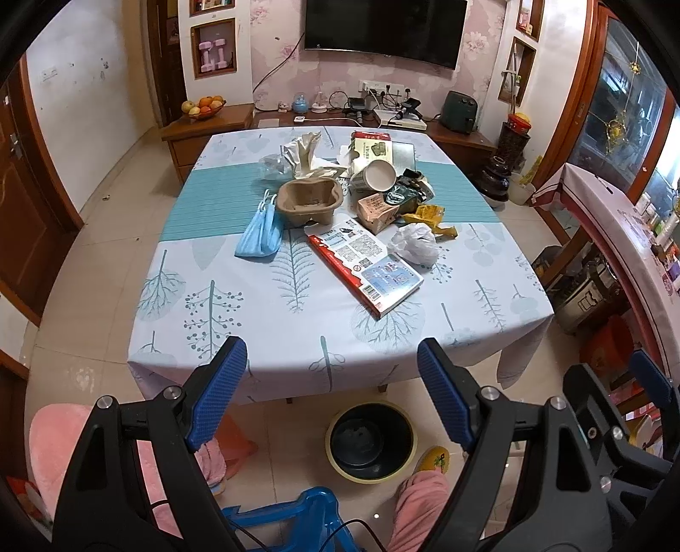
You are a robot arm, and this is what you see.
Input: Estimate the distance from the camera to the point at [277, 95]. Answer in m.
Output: ~1.55 m
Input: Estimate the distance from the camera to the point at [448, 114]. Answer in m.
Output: ~1.66 m
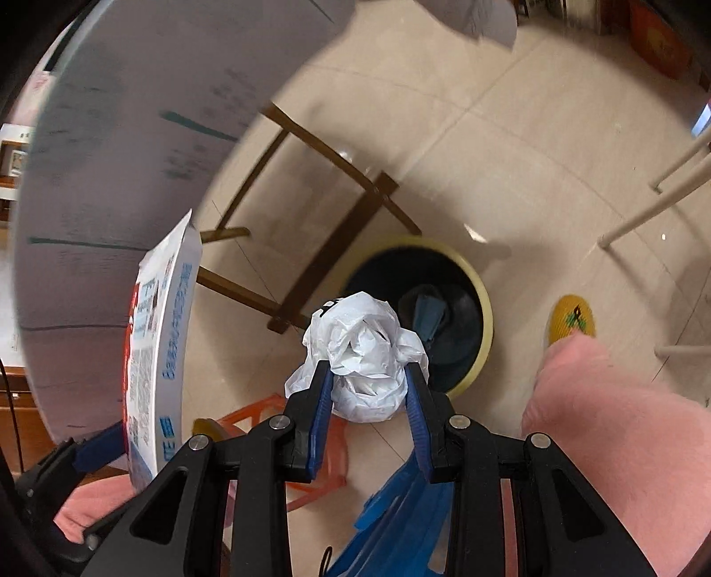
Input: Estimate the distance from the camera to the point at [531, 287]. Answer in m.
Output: ~0.50 m
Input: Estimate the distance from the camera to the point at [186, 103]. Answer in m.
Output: ~0.11 m
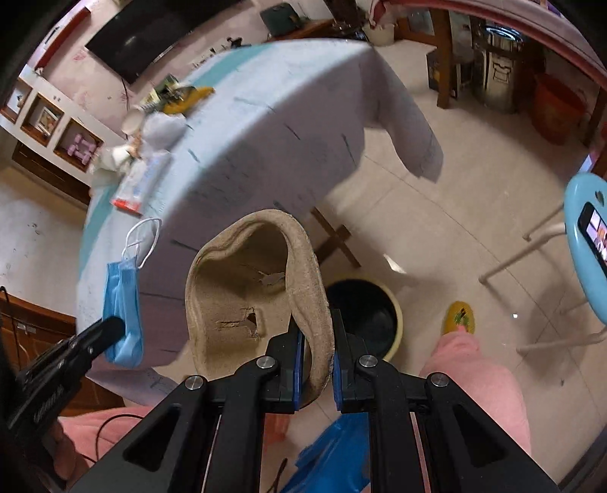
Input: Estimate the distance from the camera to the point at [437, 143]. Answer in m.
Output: ~0.26 m
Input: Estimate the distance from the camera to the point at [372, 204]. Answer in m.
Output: ~0.85 m
